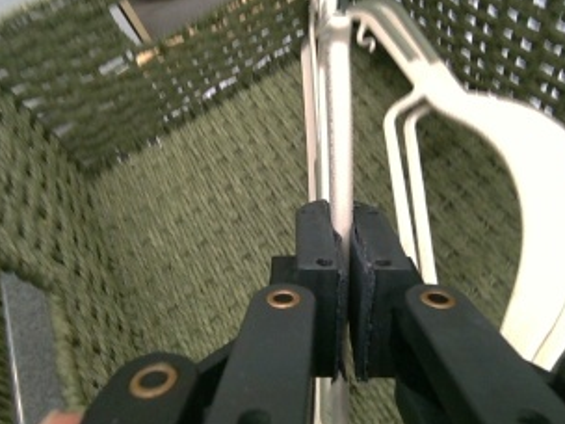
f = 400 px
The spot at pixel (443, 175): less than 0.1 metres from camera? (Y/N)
N
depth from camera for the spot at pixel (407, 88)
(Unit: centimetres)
28.2 centimetres
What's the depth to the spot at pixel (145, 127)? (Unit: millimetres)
314 millimetres
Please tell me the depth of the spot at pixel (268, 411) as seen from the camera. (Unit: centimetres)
4.9 centimetres
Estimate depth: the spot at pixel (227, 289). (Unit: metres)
0.239 metres
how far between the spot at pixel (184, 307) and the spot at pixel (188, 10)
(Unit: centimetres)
162.6 centimetres
